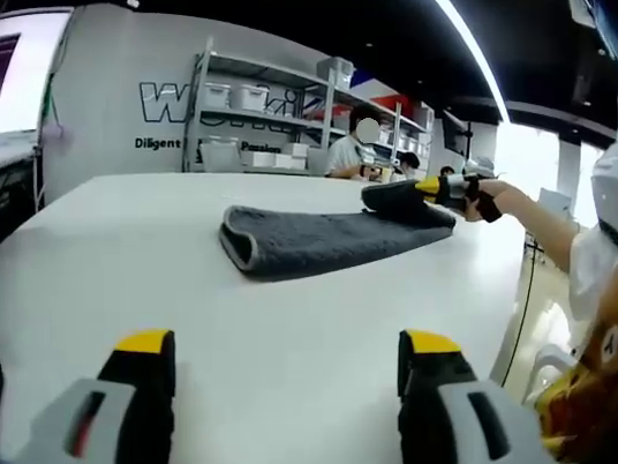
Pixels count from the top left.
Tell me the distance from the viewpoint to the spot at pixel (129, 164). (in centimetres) Estimated at 199cm.
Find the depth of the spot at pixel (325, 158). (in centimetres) I'd estimate 180cm.
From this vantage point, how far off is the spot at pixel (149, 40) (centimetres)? About 157cm.
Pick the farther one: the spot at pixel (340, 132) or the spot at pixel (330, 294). The more distant is the spot at pixel (340, 132).
